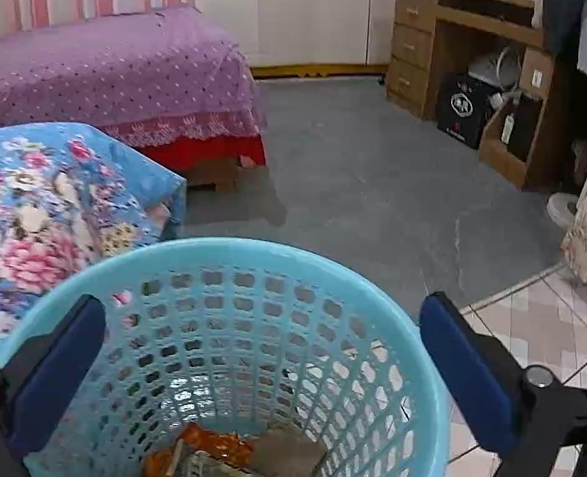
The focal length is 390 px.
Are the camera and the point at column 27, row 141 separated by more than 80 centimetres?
no

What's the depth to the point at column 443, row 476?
14.2 centimetres

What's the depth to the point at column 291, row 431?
33.7 centimetres

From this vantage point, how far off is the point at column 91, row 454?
23.6 centimetres

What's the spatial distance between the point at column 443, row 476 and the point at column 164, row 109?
103.0 centimetres

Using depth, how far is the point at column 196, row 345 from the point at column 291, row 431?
12.6 centimetres

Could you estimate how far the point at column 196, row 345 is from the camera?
31.3 centimetres

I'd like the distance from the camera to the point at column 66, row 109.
86.9 centimetres

